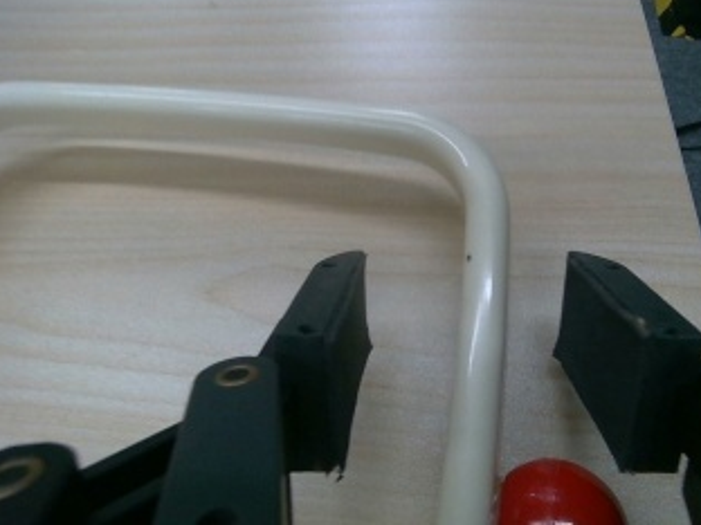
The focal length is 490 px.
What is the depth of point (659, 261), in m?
0.13
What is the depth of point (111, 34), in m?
0.18
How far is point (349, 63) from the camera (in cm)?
16.6
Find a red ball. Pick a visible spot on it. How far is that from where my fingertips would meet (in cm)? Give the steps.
Where the fingertips would meet: pixel (458, 284), depth ≈ 11.2 cm
Red ball: pixel (556, 496), depth ≈ 8.4 cm
Forward = object depth - fingertip depth = 8.4 - 11.2 = -2.8 cm
Right of the fingertips ≈ 1.5 cm
Down from the fingertips ≈ 3.5 cm
Straight-line distance = √(forward² + right² + down²) = √((-2.8)² + 1.5² + 3.5²) = 4.7 cm
